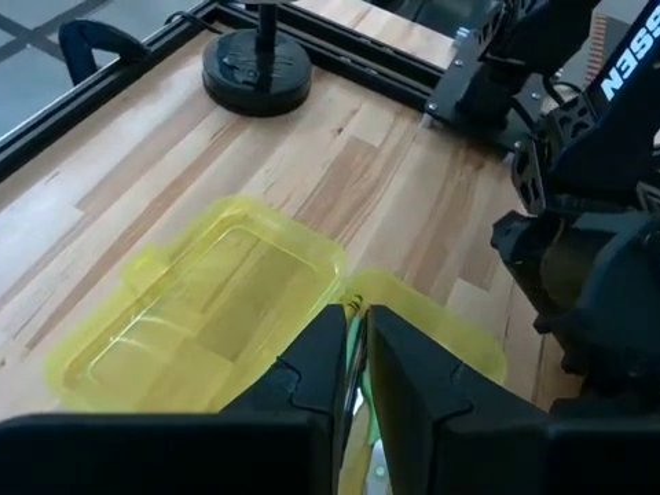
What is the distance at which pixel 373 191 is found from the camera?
18.34 inches

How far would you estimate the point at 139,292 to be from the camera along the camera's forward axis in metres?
0.36

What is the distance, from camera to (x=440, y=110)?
0.52m

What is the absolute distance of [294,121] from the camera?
504 mm

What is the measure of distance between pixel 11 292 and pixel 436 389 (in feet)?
1.27

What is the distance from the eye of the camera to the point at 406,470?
3.09 inches

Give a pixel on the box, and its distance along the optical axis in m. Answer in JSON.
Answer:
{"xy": [428, 319], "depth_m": 0.391}

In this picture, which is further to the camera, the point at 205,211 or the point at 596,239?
the point at 205,211

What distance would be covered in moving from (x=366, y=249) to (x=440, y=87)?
0.25m

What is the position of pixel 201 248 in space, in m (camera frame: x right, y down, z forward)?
(-0.115, 0.001, 0.394)

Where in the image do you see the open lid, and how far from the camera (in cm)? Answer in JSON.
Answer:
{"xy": [208, 316], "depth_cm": 36.1}

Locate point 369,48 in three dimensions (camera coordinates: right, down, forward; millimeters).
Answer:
(50, -256, 574)

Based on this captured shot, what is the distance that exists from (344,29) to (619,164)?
0.41 m

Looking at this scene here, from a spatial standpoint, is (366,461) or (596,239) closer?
(596,239)

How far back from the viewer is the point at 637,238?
0.792 ft

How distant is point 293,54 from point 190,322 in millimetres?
340

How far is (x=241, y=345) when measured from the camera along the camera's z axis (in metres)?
0.35

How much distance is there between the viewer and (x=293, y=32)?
1.881ft

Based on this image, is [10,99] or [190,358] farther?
[10,99]
